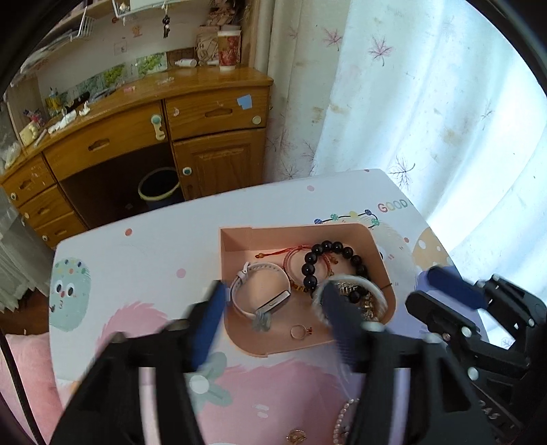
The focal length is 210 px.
viewer distance to point column 334, row 234 (millimeters)	251
viewer distance to point column 433, row 137 (millimeters)	248
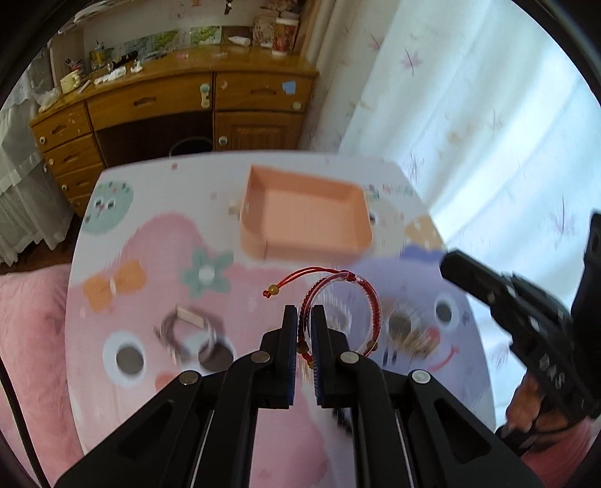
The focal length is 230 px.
viewer distance to point column 342, row 305 (millimeters)	297
viewer distance to point column 264, row 73 (millimeters)	572
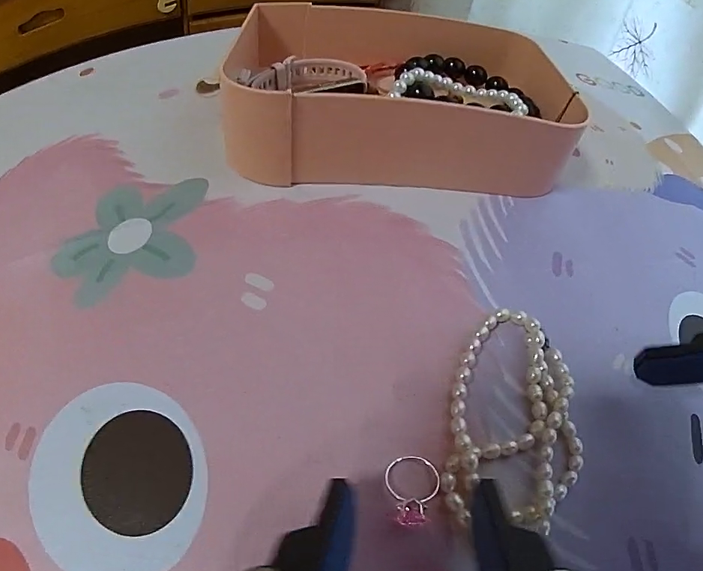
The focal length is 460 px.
viewer distance to point column 423, row 417 (millimeters)	144
viewer distance to point column 207, row 51 (millimeters)	309
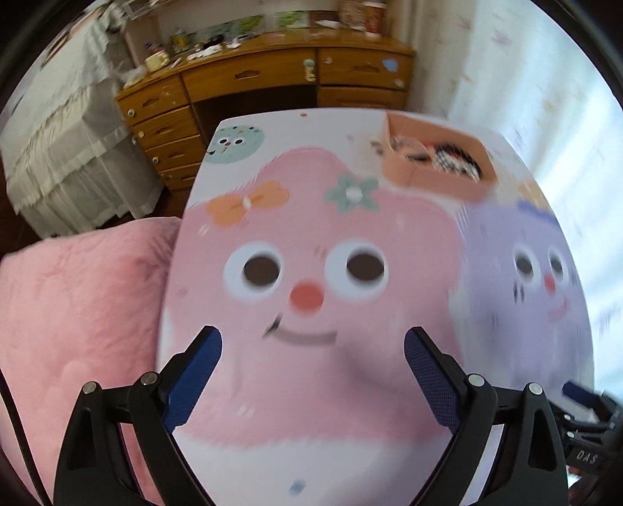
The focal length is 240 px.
viewer distance to point column 492, row 120 (millimeters)	402
viewer distance to point column 329, row 195 (millimeters)	298
